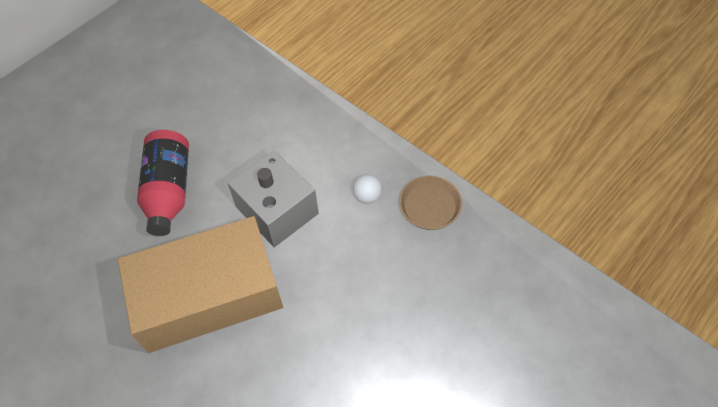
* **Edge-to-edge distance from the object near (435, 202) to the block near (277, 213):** 11.0 centimeters
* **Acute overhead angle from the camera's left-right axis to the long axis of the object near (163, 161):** 86 degrees
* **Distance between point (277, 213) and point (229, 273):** 10.0 centimeters
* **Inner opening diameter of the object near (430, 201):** 8.0 centimeters
